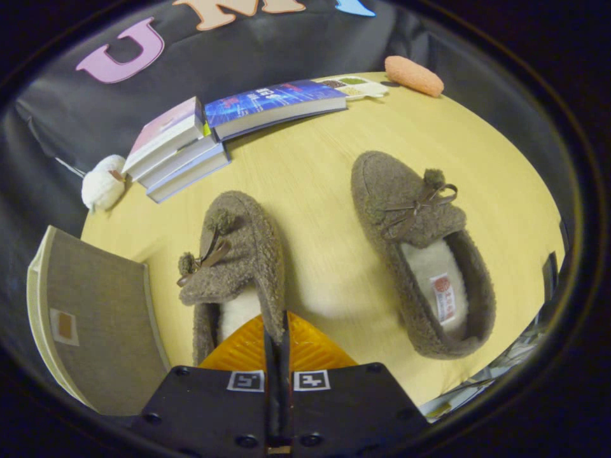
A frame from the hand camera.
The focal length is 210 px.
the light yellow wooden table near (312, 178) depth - 28 centimeters
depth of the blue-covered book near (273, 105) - 31 centimeters
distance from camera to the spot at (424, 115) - 33 centimeters
